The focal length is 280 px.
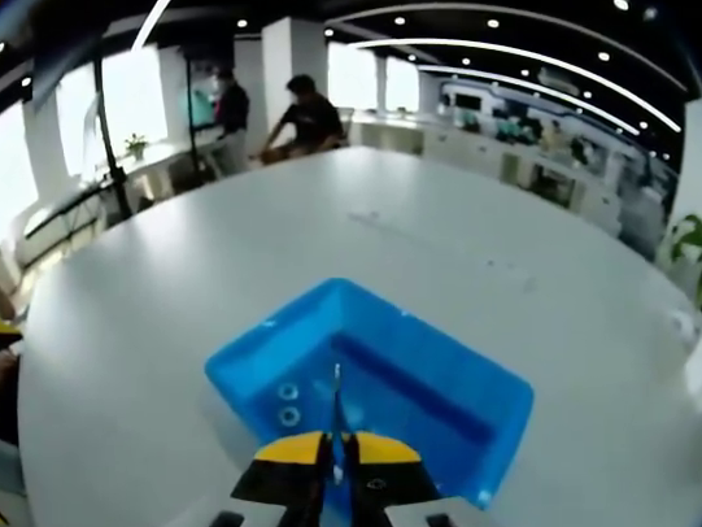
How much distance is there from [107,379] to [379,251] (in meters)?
0.351

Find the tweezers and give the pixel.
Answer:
(336, 401)

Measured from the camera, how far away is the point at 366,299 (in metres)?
0.198

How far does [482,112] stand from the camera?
4.045 m

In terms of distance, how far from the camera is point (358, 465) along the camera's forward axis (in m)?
0.067

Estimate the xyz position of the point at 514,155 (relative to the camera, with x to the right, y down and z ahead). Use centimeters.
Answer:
(149.4, -103.8, 207.4)

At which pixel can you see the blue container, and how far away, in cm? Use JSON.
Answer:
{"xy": [437, 408], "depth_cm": 17.0}

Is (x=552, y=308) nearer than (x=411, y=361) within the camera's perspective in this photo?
No

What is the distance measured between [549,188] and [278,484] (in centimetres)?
461.6

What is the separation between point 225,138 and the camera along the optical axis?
188.6 cm

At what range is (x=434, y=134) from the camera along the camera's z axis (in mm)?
2294

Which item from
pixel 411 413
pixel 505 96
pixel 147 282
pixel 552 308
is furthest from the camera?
pixel 505 96

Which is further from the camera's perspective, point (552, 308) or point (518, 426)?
point (552, 308)

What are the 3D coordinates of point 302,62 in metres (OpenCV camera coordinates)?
(-0.591, -2.763, 2.983)

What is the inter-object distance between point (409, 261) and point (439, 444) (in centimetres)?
22.7

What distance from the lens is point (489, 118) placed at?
3.987m

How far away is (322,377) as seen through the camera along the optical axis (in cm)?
19.5

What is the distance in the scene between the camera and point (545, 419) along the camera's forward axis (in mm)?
156

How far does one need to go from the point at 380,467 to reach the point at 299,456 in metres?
0.027
